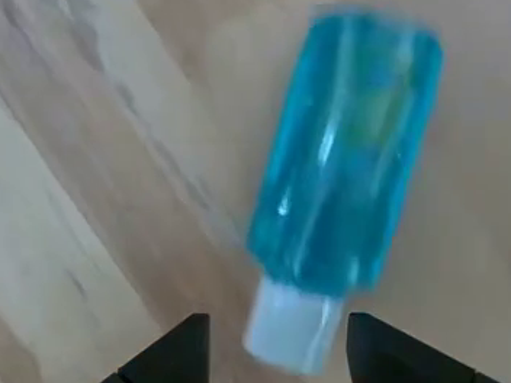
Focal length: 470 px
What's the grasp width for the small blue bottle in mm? 36 mm
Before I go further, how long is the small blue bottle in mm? 91 mm
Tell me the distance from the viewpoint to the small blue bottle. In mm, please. 113 mm
